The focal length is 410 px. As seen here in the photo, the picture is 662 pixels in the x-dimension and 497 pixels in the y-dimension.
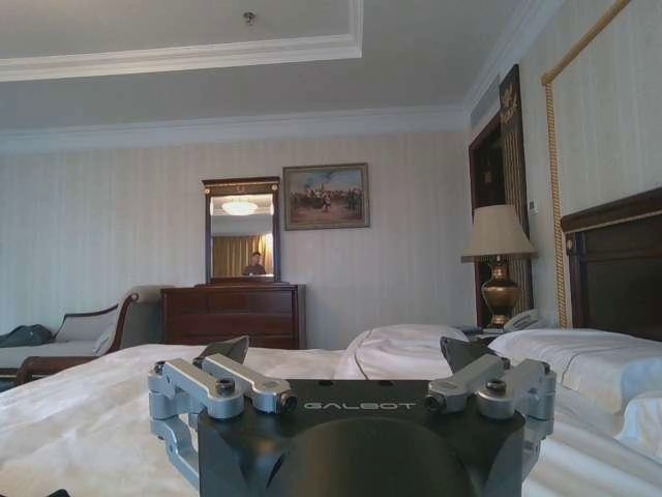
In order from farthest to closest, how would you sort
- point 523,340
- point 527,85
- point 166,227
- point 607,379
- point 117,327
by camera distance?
point 166,227
point 117,327
point 527,85
point 523,340
point 607,379

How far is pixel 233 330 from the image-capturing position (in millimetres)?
3226

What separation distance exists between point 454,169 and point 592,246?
6.708 feet

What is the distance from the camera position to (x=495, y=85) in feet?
9.442

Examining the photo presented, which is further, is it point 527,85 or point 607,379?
point 527,85

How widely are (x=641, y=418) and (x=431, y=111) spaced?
10.857 ft

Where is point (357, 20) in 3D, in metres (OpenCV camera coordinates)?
(0.201, -1.434, 2.487)

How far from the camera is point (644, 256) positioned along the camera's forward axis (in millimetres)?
1390

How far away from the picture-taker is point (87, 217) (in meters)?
3.833

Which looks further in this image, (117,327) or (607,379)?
(117,327)

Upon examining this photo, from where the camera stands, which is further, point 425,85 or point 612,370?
point 425,85

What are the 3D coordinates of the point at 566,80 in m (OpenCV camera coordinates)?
(1.167, -0.830, 1.935)

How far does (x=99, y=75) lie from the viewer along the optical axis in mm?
2892

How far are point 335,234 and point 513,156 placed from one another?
5.307ft

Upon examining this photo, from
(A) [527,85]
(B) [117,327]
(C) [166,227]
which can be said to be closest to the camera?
(A) [527,85]

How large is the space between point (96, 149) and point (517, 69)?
366.6cm

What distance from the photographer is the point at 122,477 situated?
64.5 cm

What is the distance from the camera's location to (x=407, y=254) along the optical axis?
3590mm

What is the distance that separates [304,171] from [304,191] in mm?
182

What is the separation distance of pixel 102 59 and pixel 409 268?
2874 millimetres

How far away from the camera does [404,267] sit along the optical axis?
358.4 cm

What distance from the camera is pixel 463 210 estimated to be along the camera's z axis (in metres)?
3.573

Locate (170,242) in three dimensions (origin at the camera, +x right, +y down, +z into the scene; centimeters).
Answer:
(-144.2, -8.3, 376.2)
